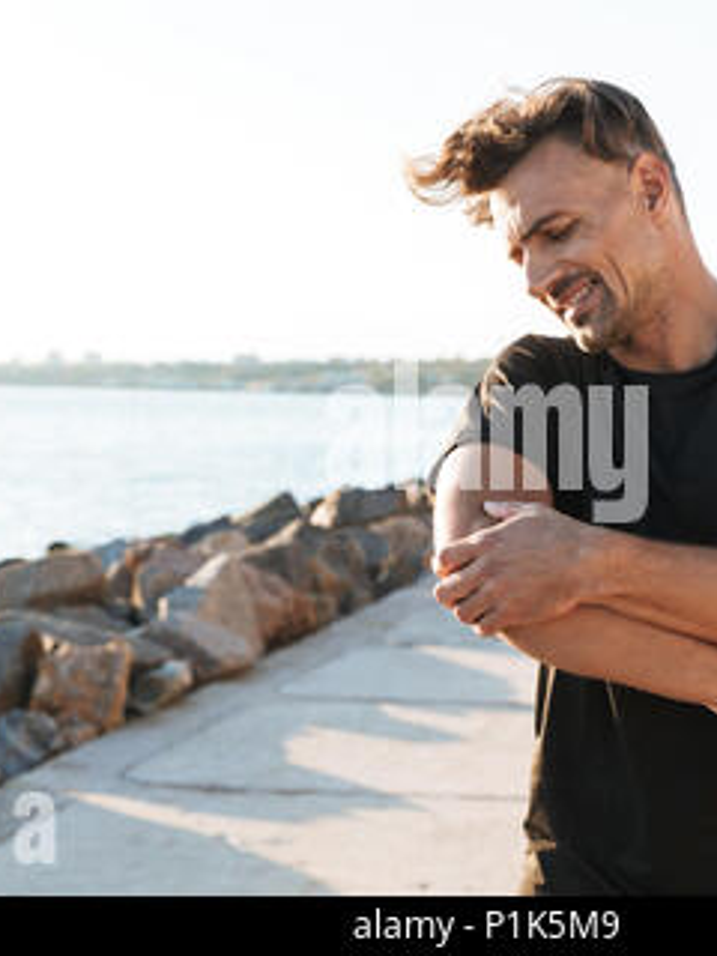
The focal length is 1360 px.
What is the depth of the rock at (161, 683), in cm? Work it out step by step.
Endpoints: (127, 704), (194, 675)
Real size ≈ 34.4 cm
Apparent size = √((194 - 127)² + (704 - 675)²) = 73 px
Distance from the camera = focal length · real size / apparent size = 1360 · 34.4 / 73 = 640.9 cm
